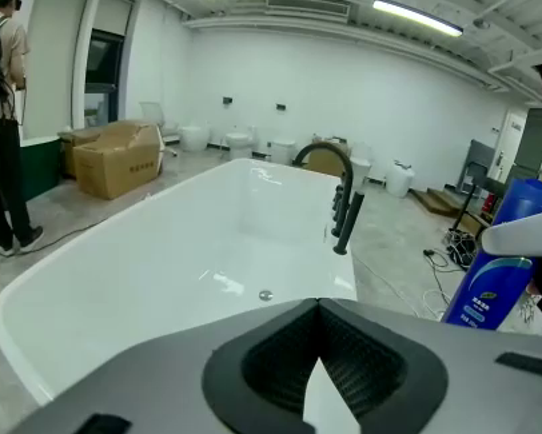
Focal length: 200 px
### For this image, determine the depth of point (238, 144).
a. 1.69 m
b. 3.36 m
b

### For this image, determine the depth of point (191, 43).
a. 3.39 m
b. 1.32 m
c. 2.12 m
a

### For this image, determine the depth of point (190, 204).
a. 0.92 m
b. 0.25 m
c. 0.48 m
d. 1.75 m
a

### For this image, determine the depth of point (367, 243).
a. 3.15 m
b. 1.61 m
b

